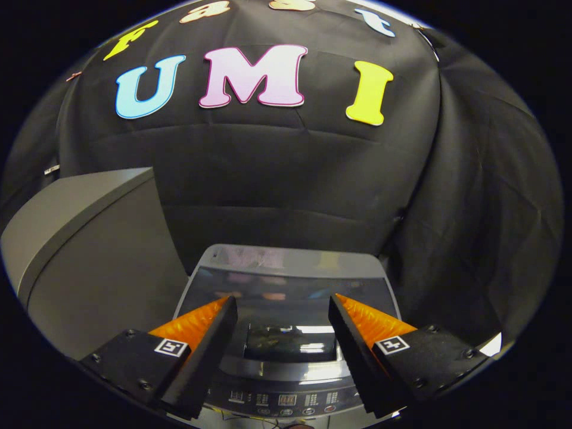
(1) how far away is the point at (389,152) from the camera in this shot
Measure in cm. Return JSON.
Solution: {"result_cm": 62.4}
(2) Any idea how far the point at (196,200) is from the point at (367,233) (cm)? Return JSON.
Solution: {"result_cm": 73.2}
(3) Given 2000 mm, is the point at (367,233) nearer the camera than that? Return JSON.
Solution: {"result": true}
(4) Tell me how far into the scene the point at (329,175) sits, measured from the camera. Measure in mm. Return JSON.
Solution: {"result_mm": 670}
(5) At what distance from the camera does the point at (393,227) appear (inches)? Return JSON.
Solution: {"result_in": 31.5}
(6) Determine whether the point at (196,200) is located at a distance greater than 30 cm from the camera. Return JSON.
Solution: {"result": true}
